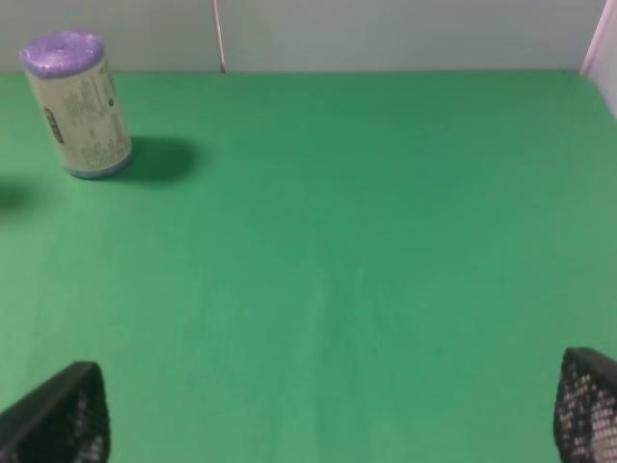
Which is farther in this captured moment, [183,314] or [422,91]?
[422,91]

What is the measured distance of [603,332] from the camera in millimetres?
395

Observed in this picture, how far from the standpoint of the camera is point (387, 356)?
1.252ft

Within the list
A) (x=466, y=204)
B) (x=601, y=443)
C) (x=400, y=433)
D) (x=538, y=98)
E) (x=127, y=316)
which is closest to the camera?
(x=601, y=443)

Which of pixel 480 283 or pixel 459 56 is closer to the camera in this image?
pixel 480 283

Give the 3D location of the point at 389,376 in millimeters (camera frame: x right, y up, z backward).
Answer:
(54, -90, -371)

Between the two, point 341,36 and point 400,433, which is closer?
point 400,433

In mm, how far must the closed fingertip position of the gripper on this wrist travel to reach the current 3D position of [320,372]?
260

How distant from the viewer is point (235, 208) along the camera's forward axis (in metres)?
0.481

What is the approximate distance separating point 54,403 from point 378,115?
0.513 meters

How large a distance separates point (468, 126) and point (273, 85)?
0.669ft

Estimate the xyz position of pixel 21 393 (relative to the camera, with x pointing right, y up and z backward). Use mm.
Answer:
(-177, -98, -365)

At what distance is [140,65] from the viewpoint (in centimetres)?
62.6

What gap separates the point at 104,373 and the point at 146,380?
0.028m

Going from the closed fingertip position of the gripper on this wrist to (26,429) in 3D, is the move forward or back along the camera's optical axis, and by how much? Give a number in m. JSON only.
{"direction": "back", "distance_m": 0.033}

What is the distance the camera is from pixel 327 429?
34.7 centimetres

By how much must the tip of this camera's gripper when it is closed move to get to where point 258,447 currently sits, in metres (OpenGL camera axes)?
(-0.032, -0.092, -0.220)

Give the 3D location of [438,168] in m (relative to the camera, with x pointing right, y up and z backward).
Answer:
(0.118, 0.060, -0.517)

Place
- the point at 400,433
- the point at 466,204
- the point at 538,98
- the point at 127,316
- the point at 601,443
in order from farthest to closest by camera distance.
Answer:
the point at 538,98 → the point at 466,204 → the point at 127,316 → the point at 400,433 → the point at 601,443

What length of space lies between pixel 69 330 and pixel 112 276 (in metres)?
0.050

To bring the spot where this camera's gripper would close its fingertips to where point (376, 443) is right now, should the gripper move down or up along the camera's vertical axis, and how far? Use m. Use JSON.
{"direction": "down", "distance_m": 0.090}

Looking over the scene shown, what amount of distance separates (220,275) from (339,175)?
148 millimetres

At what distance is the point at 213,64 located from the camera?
0.626m

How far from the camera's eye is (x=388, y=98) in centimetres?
59.4

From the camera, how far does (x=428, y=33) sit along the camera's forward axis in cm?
60.6

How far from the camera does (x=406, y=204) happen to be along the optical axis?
1.588ft

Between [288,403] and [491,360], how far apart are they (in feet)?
0.441
